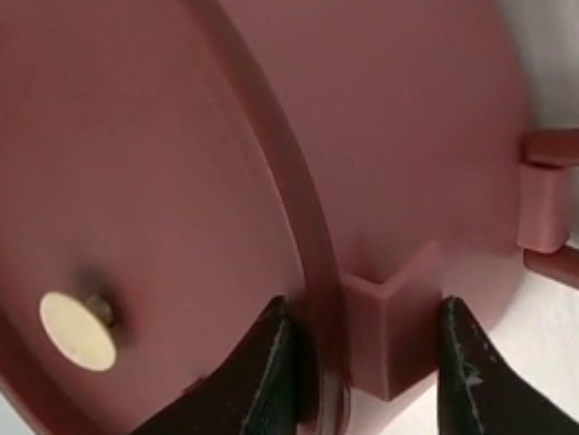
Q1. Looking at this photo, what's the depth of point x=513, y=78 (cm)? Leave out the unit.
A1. 16.0

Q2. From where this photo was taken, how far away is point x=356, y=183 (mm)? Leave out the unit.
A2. 131

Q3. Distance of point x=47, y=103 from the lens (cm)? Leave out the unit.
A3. 18.3

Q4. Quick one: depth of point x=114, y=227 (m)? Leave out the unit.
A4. 0.183

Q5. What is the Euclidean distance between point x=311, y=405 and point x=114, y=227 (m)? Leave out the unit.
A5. 0.067

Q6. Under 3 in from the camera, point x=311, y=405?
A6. No

